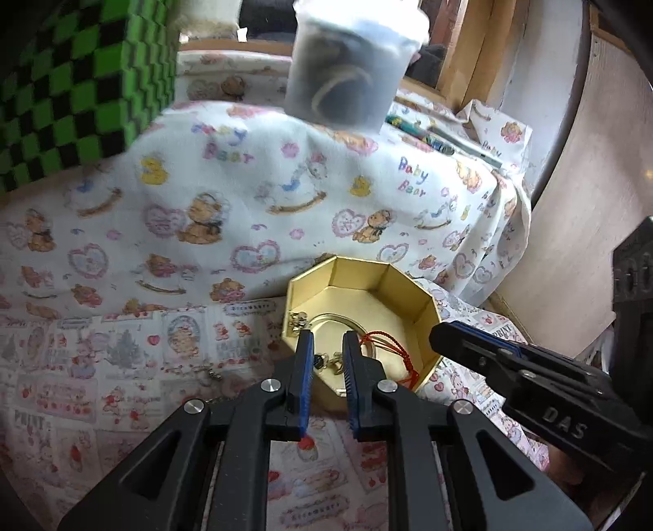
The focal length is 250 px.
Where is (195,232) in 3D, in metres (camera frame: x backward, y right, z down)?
(-0.143, -0.083, -0.026)

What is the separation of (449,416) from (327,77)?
0.180m

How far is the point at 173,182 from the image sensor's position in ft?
0.375

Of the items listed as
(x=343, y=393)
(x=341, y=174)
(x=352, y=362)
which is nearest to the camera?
(x=352, y=362)

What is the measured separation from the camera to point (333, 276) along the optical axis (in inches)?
8.94

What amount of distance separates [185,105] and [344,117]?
12.3 cm

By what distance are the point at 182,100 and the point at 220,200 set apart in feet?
0.404

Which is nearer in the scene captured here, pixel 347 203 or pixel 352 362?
pixel 352 362

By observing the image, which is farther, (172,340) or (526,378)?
(172,340)

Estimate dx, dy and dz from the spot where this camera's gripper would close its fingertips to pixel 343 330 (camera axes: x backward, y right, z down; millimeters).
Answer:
(-76, 16, 14)

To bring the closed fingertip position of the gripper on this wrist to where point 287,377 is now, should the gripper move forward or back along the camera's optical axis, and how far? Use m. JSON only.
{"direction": "back", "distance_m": 0.049}

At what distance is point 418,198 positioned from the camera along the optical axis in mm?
184

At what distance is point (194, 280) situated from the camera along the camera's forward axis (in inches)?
6.80

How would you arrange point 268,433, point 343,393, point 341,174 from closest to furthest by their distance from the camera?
point 268,433 → point 343,393 → point 341,174

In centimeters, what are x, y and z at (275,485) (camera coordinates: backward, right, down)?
(-11.1, -3.0, 13.0)

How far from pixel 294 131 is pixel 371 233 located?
0.111 m

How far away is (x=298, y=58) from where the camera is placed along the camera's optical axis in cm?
12.1

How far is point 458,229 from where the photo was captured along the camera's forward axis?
0.238m

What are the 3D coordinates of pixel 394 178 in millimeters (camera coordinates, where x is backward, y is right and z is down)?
(-163, 49, -66)

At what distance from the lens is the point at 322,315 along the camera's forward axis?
20.8 cm

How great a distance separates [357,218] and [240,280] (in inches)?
4.06

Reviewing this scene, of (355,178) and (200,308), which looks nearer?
(355,178)

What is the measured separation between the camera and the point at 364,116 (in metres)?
0.145

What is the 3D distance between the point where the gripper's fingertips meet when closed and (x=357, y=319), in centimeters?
9.1

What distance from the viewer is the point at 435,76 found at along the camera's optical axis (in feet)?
0.911

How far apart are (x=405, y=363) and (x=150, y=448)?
18.9cm

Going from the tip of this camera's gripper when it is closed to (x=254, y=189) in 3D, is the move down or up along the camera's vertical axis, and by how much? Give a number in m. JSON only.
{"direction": "up", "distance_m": 0.084}
